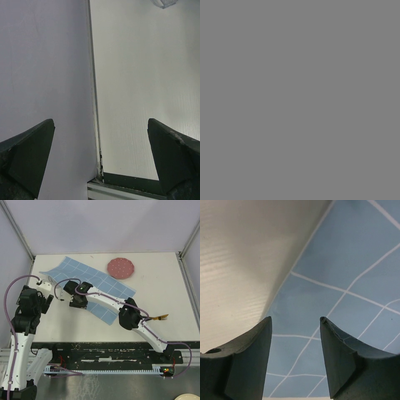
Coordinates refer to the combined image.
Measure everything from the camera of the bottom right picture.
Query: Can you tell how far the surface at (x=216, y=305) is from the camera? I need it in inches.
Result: 6.5 inches.
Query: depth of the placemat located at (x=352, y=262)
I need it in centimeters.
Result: 18.2 centimeters.
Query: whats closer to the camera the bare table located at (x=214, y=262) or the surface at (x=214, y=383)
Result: The surface at (x=214, y=383).
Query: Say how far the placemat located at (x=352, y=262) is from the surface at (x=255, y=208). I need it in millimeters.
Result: 112 millimeters.
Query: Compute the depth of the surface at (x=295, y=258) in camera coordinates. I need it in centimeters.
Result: 16.0 centimeters.
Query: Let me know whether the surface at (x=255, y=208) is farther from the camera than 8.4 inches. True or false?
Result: False.
